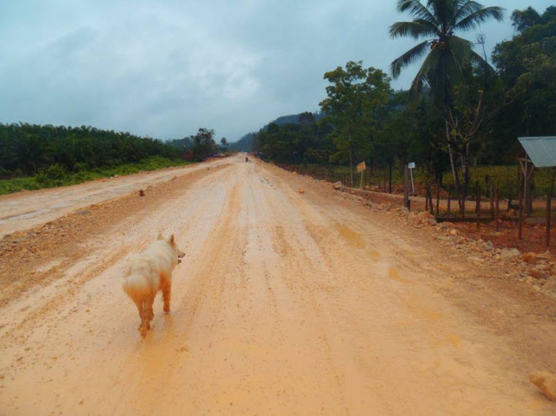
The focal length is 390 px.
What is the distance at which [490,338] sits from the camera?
14.5 ft

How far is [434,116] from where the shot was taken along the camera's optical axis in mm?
24125

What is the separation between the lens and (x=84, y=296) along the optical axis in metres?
5.67

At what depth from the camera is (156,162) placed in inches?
1820

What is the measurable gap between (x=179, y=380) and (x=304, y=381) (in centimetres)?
119

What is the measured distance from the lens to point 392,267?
280 inches

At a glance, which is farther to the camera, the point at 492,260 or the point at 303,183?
the point at 303,183

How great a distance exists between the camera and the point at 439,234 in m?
9.55

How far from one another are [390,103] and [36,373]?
42397 mm

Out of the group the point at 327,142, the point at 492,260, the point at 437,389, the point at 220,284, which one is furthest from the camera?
the point at 327,142

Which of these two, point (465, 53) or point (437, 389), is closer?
point (437, 389)

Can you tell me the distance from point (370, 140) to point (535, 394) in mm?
27450

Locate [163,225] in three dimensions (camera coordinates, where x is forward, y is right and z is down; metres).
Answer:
(10.55, -3.13, 0.49)

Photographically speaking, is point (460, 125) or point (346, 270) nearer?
point (346, 270)

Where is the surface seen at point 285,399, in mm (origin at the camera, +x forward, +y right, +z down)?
(3422, 70, 1701)

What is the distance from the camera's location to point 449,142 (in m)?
19.7

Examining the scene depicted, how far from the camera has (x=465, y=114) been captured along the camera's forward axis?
19.2 metres

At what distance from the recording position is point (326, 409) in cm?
330

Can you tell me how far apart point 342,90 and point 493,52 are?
29.4 feet

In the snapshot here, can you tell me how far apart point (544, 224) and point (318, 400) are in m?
12.4

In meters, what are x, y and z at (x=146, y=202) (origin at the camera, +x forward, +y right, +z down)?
(15.14, -5.15, -0.21)

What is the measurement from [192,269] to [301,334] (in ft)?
9.86

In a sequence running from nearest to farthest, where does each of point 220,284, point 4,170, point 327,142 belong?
point 220,284 → point 4,170 → point 327,142
